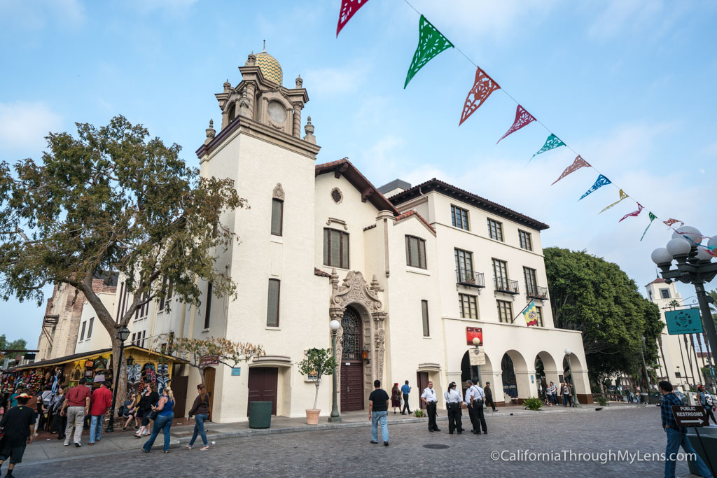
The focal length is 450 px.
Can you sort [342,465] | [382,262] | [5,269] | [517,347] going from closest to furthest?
[342,465] < [5,269] < [382,262] < [517,347]

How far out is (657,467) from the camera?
932 cm

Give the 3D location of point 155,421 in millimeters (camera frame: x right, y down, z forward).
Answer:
(-5145, 4638, 11320)

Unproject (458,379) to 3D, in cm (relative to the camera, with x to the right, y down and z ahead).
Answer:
(609, 858, 2720)

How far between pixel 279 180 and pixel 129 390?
11.9 metres

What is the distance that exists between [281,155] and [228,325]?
935cm

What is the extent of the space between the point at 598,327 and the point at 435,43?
35055 millimetres

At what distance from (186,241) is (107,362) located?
8.02 meters

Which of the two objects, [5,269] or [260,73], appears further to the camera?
[260,73]

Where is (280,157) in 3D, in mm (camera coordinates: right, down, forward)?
(-4092, -4257, 23375)

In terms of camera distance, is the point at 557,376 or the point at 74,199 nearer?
the point at 74,199

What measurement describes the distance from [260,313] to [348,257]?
774cm

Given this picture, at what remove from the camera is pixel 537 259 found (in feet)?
123

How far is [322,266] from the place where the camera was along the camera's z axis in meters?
24.8

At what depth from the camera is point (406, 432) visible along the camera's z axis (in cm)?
1586

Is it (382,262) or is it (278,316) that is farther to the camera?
(382,262)

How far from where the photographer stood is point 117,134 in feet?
61.8

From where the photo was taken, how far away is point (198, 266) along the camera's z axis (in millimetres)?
17203

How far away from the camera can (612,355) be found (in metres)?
41.2

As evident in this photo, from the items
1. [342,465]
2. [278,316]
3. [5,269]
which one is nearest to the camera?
[342,465]

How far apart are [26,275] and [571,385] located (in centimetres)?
3923

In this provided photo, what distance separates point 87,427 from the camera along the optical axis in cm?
1706

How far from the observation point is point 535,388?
102 ft
